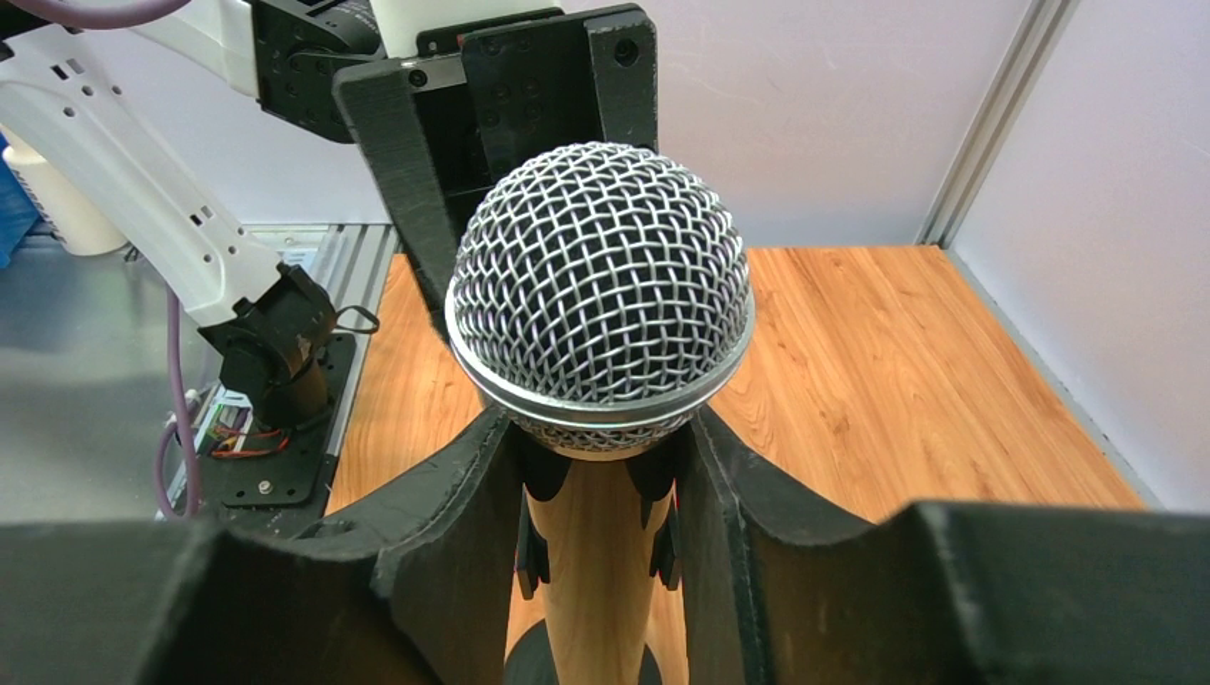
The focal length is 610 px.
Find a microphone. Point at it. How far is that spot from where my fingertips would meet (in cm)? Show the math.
Where the fingertips would meet: pixel (574, 413), depth ≈ 14.9 cm
Microphone: pixel (602, 306), depth ≈ 8.5 cm
Ahead = object depth - fingertip depth = 8.5 - 14.9 = -6.4 cm
Right of the fingertips ≈ 0.6 cm
Down from the fingertips ≈ -2.3 cm
Distance = √(ahead² + right² + down²) = √((-6.4)² + 0.6² + (-2.3)²) = 6.8 cm
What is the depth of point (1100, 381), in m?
0.606
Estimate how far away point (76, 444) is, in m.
0.528
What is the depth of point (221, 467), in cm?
51.7
